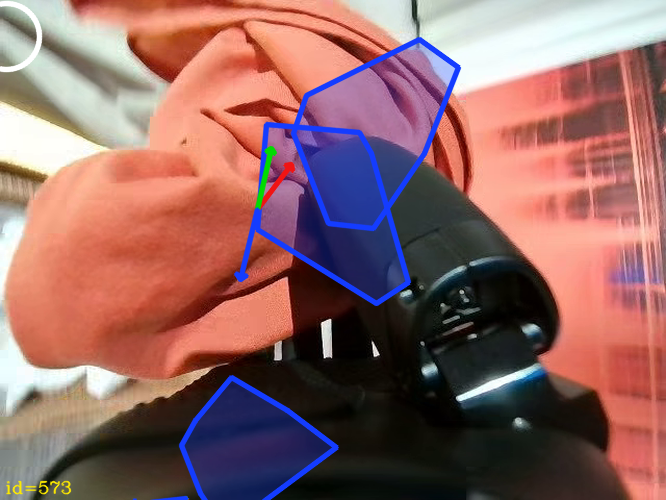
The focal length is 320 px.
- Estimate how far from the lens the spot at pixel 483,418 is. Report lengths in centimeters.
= 4.8
